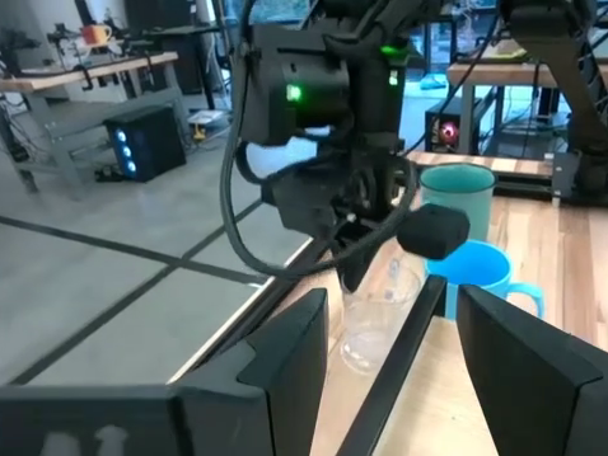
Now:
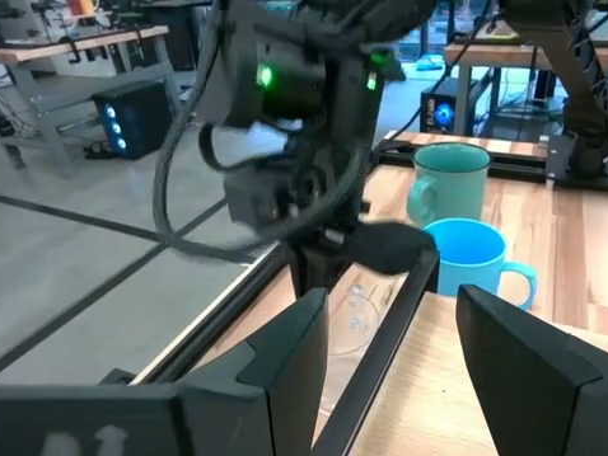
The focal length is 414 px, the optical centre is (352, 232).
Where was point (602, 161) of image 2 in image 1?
[607, 179]
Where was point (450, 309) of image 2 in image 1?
[456, 330]
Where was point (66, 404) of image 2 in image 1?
on the gripper
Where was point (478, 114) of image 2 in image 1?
[483, 131]
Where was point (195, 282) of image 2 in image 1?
[204, 303]
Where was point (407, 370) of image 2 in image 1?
[417, 397]
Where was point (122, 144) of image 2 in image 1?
[132, 166]
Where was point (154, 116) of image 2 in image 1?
[163, 139]
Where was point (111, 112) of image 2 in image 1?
[122, 136]
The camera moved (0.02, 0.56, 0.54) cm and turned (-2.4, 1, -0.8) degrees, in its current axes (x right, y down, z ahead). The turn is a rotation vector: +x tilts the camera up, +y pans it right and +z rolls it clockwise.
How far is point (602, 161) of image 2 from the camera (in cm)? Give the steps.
Same point in image 1: (607, 179)
Lens distortion: small
With the camera's turn undone = (607, 179) rotated by (2.4, -1, 0.8) degrees = (599, 165)
Parallax in y = 165 - 161 = 4 px, too small to triangulate
Depth ~ 66.1 cm
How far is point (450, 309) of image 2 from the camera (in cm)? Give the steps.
Same point in image 1: (456, 330)
Lens distortion: small
With the camera's turn undone = (456, 330) rotated by (2.4, -1, 0.8) degrees = (446, 313)
Parallax in x = 446 - 450 = -4 px, too small to triangulate
Depth ~ 25.3 cm
